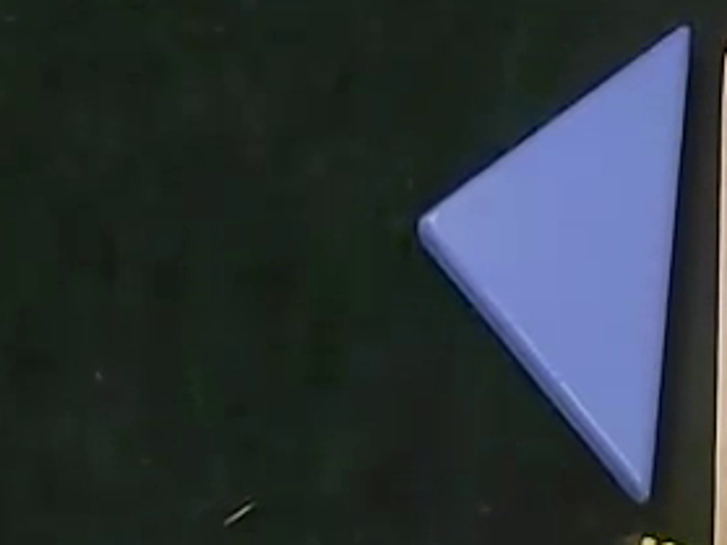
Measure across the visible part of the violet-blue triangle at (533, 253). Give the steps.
True size ≈ 3.3 cm
Edge pixels: (424, 244), (670, 265)
Apparent size = √((670 - 424)² + (265 - 244)²) = 247 px
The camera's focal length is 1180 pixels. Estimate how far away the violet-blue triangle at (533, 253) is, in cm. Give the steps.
Depth = focal length × true size / apparent size = 1180 × 3.3 / 247 = 15.8 cm
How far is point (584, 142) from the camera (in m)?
0.160
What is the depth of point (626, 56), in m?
0.170
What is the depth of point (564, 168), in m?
0.160
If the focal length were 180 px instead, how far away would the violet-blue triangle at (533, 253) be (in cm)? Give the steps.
Depth = focal length × true size / apparent size = 180 × 3.3 / 247 = 2.4 cm
